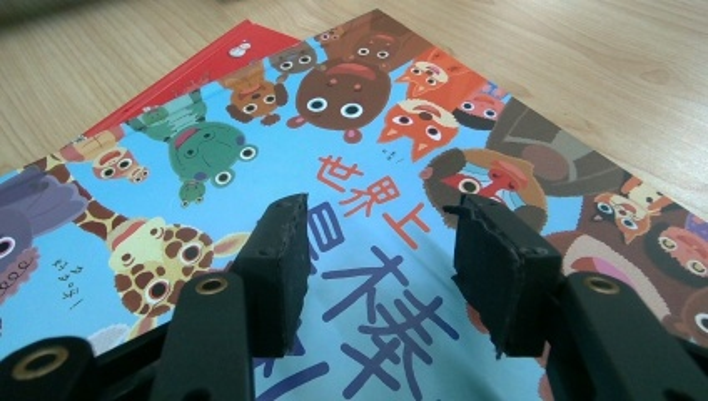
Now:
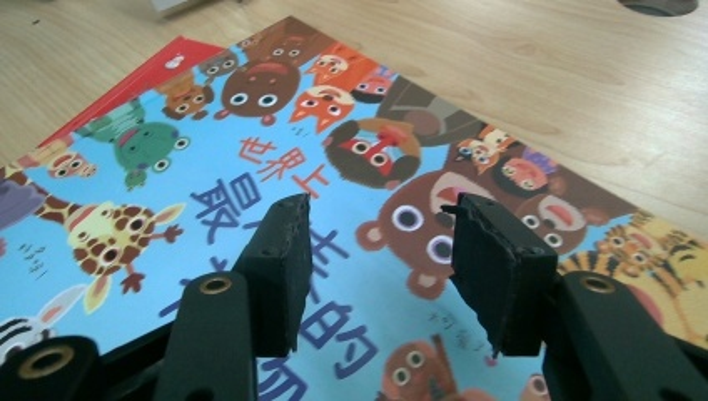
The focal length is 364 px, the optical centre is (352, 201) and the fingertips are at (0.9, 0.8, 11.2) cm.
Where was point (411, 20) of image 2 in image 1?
[511, 27]
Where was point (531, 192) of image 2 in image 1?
[703, 280]
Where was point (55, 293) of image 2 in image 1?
[91, 331]
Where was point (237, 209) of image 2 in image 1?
[315, 250]
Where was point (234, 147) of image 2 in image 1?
[311, 166]
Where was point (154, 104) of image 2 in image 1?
[217, 99]
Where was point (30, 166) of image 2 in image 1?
[74, 159]
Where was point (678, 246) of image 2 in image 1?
out of view
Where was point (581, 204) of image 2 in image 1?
out of view
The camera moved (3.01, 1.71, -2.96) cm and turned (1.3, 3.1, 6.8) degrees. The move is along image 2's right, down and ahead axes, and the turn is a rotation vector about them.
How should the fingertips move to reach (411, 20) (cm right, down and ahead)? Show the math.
Match in image 1: (511, 27)
Lens distortion: small
Corrected for the turn = (511, 27) rotated by (-1.3, -3.1, -6.8) degrees = (466, 25)
Disparity in x = 466 - 411 = 55 px
Pixels from centre = 466 - 352 = 114 px
Depth = (focal length × move right - pixels from centre × move ahead) / disparity = (364 × 3.01 - 114 × (-2.96)) / 55 = (1095.64 - (-337.44)) / 55 = 1433.08 / 55 = 26.1 cm
Right of the camera = (x - centre x) × depth / focal length = (411 - 352) × 26.1 / 364 = 4.2 cm
Down from the camera = (y - centre y) × depth / focal length = (20 - 201) × 26.1 / 364 = -13.0 cm
Offset = (right, down, depth) - fingertips = (4.2, -13.0, 26.1) - (0.9, 0.8, 11.2) = (3.3, -13.8, 14.9) cm
Between the fingers? no
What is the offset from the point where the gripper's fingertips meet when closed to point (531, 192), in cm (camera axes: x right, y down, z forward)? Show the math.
Match in image 1: (703, 280)
Lens distortion: small
Corrected for the turn = (703, 280) rotated by (-1.3, -3.1, -6.8) degrees = (675, 245)
Disparity in x = 675 - 531 = 144 px
Pixels from centre = 675 - 352 = 323 px
Depth = (focal length × move right - pixels from centre × move ahead) / disparity = (364 × 3.01 - 323 × (-2.96)) / 144 = (1095.64 - (-956.08)) / 144 = 2051.72 / 144 = 14.2 cm
Right of the camera = (x - centre x) × depth / focal length = (531 - 352) × 14.2 / 364 = 7.0 cm
Down from the camera = (y - centre y) × depth / focal length = (192 - 201) × 14.2 / 364 = -0.4 cm
Offset = (right, down, depth) - fingertips = (7.0, -0.4, 14.2) - (0.9, 0.8, 11.2) = (6.1, -1.2, 3.0) cm
Between the fingers? no
